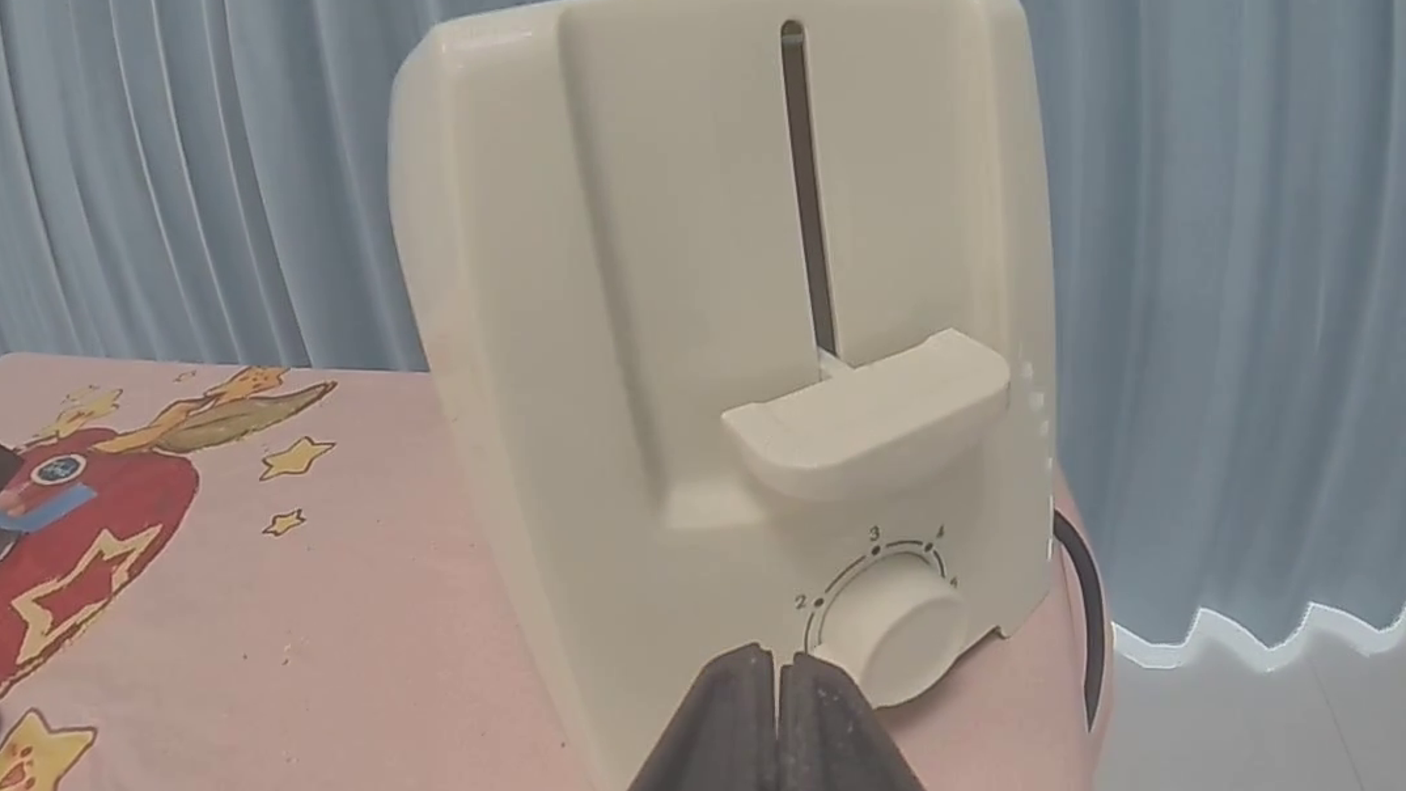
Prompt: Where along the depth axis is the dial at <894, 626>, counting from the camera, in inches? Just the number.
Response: 4.7

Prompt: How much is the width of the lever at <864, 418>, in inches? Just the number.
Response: 0.9

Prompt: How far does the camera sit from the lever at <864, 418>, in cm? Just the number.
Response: 10.7

